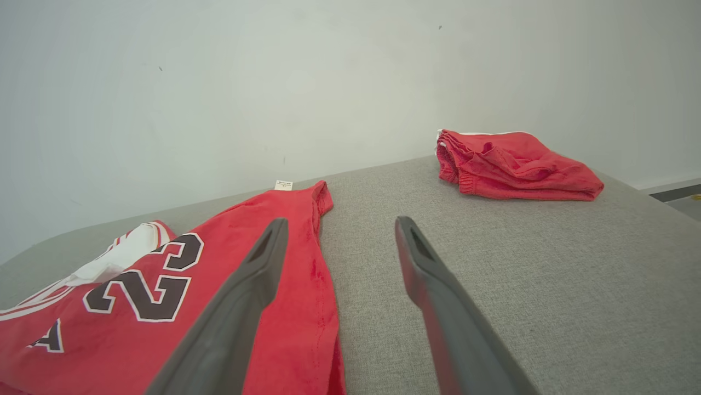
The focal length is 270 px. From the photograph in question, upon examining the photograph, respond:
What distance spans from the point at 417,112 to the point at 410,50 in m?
0.121

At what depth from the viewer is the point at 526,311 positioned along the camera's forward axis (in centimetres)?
19.4

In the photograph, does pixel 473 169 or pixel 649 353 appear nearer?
pixel 649 353

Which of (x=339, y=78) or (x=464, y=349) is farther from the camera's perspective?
(x=339, y=78)

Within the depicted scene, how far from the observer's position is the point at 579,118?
61.0 centimetres

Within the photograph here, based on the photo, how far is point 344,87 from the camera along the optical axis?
22.36 inches

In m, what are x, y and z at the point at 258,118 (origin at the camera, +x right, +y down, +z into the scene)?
(-0.202, -0.218, 0.592)

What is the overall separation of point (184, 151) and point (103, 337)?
0.513 meters

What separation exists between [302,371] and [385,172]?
32.8 cm

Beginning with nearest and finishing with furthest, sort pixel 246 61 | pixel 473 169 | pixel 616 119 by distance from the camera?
pixel 473 169
pixel 246 61
pixel 616 119

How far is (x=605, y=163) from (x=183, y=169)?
3.444 feet

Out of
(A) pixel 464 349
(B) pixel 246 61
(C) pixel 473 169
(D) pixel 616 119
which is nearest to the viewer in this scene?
(A) pixel 464 349

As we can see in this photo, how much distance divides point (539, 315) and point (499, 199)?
0.504 feet

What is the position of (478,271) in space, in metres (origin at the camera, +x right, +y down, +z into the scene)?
(0.109, 0.046, 0.229)

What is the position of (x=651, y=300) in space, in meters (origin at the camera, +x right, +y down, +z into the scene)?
(0.215, 0.059, 0.181)

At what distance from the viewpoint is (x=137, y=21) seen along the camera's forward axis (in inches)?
19.64

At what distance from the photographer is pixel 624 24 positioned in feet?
1.704

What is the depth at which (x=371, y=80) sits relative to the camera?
564 mm

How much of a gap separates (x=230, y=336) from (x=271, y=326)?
0.548 ft

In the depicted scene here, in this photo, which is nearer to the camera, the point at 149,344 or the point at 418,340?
the point at 418,340

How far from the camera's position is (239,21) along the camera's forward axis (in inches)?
19.94

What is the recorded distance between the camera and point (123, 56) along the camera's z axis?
20.69 inches

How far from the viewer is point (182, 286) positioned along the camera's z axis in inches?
9.95
